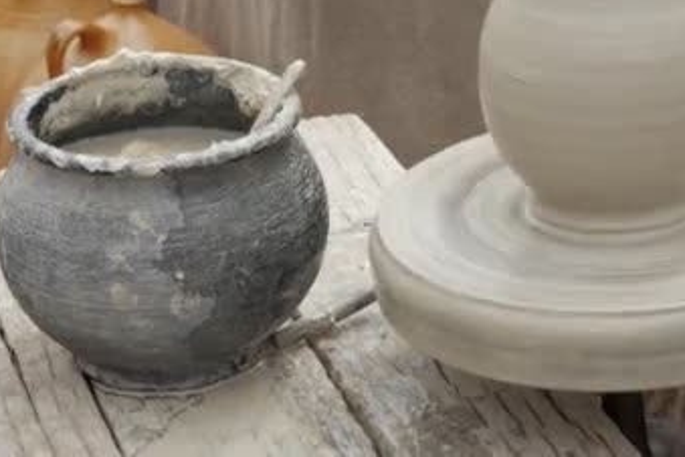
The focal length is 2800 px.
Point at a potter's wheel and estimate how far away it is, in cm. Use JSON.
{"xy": [617, 278], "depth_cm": 137.1}
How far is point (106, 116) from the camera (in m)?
1.450
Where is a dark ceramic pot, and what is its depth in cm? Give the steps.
Position in the image: (160, 223)
Opposite edges: (108, 61), (213, 381)
Span in pixels = √((213 − 108)² + (381 − 61)²) = 337 px
True span ≈ 16.4 cm
Distance from the camera = focal length × true span / span in pixels = 2800 × 16.4 / 337 = 136.3 cm
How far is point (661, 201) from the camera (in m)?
1.404
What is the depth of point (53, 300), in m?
1.365
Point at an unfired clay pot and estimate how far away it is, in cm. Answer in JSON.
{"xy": [609, 33], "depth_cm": 136.1}
